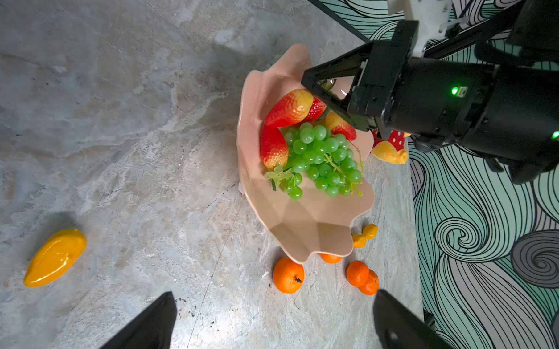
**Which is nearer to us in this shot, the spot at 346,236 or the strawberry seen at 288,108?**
strawberry seen at 288,108

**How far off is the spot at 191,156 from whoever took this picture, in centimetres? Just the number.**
23

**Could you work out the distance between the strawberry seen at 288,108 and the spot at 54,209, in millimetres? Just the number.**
226

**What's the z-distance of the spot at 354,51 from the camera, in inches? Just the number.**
8

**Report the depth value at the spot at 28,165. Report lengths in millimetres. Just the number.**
151

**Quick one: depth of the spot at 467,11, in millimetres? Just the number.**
511

